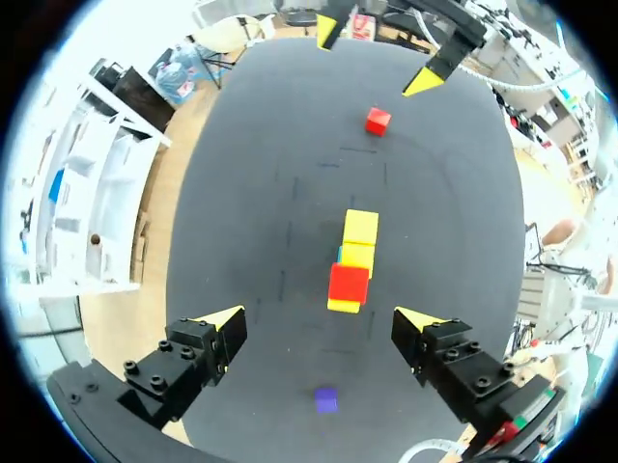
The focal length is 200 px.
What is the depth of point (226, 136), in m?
0.309
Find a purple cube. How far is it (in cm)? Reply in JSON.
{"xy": [324, 394], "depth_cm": 23.5}
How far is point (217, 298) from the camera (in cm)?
27.7
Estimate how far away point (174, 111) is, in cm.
116.7
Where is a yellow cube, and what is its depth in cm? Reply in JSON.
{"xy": [361, 222], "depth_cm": 19.0}
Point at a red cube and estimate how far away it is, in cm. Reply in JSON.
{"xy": [379, 120], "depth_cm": 26.3}
